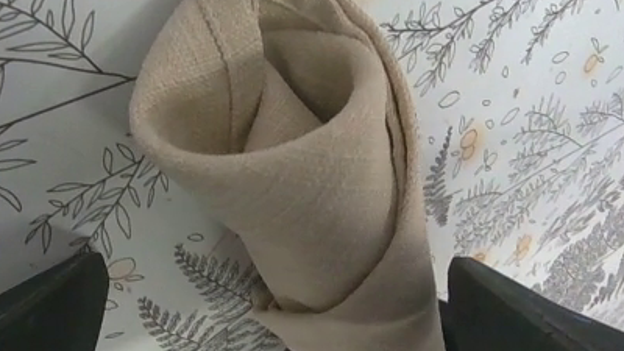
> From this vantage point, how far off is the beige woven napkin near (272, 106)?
I'd estimate 13.6 cm.
